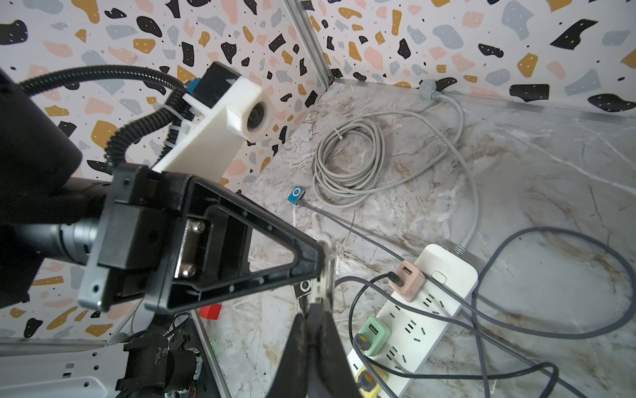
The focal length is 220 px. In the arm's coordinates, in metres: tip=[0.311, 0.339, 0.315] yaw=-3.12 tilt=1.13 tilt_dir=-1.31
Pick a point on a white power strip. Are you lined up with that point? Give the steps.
White power strip: pixel (418, 332)
Going straight down, the gripper lands at: (406, 354)
Offset right in the image ≈ 0.019 m
Offset up in the image ≈ 0.022 m
Image right, in the arm's axes = (cos(yaw), sin(yaw)) = (cos(-3.12), sin(-3.12)) = (-1.000, -0.022)
Image up, in the arm's axes = (-sin(yaw), cos(yaw)) = (0.022, -1.000)
Move = offset right * image right + offset up * image up = 0.019 * (-1.000, -0.022) + 0.022 * (0.022, -1.000) = (-0.019, -0.022) m
New position = tip + move = (0.311, 0.339) + (-0.019, -0.022) = (0.292, 0.317) m
Length of the move = sqrt((-0.019)^2 + (-0.022)^2) = 0.029 m
Lined up (within 0.02 m)? 0.029 >= 0.02, so no
